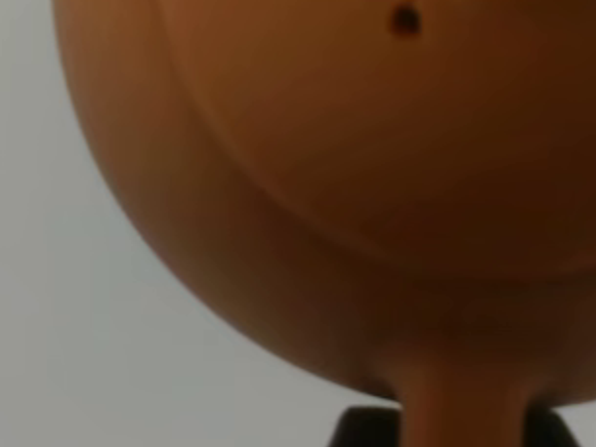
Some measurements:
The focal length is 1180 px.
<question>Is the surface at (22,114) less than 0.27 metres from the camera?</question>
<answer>no</answer>
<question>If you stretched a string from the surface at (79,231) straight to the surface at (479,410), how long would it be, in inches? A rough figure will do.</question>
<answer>11 inches</answer>
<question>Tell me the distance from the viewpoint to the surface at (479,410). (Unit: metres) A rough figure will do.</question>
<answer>0.10 metres</answer>
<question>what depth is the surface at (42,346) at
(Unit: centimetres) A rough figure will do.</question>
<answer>37 centimetres</answer>
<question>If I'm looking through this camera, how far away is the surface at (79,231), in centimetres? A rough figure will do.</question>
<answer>36 centimetres</answer>
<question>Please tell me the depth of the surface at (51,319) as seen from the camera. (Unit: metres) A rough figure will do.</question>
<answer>0.37 metres</answer>
